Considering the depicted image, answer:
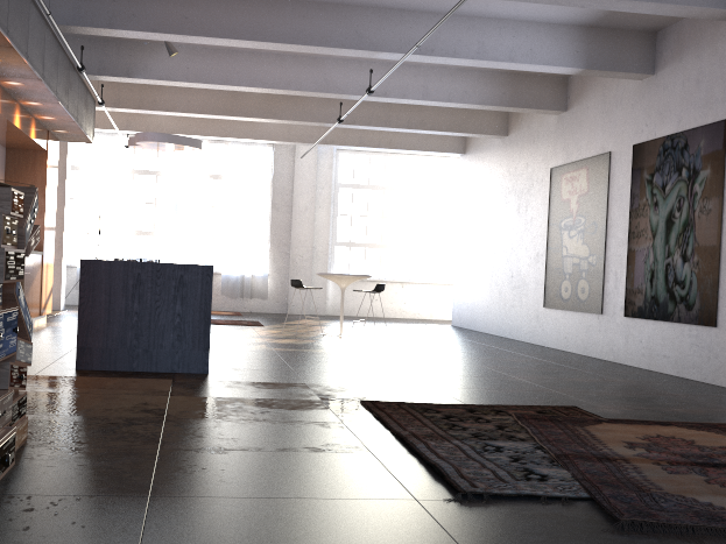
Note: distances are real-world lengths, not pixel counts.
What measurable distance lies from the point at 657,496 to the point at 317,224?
18.9 meters

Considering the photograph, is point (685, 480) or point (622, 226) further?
point (622, 226)

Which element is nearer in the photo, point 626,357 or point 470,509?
point 470,509

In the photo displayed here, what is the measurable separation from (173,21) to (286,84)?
129 inches

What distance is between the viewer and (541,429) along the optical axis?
6375 millimetres

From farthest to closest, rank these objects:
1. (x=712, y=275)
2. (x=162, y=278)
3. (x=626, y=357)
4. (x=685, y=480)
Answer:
1. (x=626, y=357)
2. (x=712, y=275)
3. (x=162, y=278)
4. (x=685, y=480)

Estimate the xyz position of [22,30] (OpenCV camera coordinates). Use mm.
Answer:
(-2973, -2105, 9053)

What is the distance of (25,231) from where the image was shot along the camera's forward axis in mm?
4856

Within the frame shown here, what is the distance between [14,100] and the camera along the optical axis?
11558 millimetres

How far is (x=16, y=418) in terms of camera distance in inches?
200

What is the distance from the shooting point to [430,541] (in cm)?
366

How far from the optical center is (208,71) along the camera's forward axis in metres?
14.3

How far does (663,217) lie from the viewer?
11.8m

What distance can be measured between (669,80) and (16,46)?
7118 millimetres

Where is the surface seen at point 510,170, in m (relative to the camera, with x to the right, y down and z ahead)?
(2.53, -1.73, 17.66)

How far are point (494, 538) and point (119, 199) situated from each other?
1964 cm

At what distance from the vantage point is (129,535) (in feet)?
11.6

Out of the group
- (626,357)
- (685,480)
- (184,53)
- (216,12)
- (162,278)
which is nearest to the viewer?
(685,480)

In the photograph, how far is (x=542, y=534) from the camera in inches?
151

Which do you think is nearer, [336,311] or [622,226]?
[622,226]

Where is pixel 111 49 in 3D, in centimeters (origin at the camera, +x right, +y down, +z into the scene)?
(-342, -302, 1407)

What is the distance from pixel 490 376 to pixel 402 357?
213 cm

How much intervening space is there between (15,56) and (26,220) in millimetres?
4777
